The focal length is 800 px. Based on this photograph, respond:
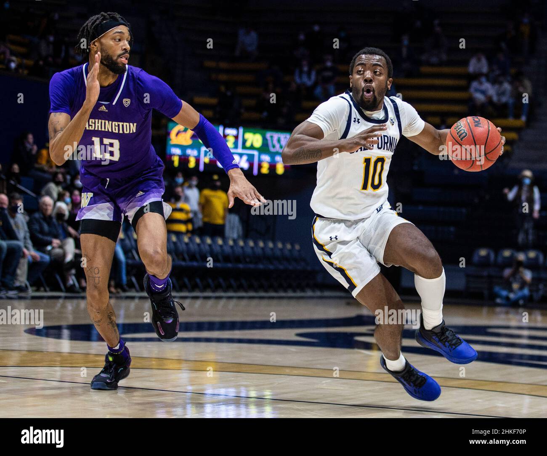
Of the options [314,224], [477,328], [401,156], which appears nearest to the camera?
[314,224]

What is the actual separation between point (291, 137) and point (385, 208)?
82 cm

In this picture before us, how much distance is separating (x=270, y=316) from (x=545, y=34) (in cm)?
1544

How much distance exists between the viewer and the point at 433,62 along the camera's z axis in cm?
2295

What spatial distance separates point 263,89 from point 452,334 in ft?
54.7

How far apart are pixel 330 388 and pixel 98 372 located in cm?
161

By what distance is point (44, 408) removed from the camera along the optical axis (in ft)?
13.4

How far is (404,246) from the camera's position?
4609mm

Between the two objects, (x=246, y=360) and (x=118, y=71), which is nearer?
(x=118, y=71)

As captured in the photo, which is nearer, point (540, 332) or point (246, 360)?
point (246, 360)

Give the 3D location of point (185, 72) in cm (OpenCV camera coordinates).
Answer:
(-249, -440, 2245)

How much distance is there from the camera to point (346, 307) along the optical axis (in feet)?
48.0

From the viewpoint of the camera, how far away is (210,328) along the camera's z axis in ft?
30.3

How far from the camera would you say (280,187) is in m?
20.3

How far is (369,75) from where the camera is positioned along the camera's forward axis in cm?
485

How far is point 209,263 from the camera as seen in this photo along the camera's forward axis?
15.0m

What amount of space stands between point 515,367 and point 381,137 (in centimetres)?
293

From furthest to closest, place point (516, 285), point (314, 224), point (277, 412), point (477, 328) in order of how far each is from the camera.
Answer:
point (516, 285)
point (477, 328)
point (314, 224)
point (277, 412)

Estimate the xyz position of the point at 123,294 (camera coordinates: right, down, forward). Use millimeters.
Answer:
(-2557, 1129, 13594)

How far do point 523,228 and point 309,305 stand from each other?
6129 mm

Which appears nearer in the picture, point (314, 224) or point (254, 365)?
point (314, 224)

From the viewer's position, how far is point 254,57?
76.7 feet

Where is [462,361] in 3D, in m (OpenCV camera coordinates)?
(1.11, 0.78, 4.67)
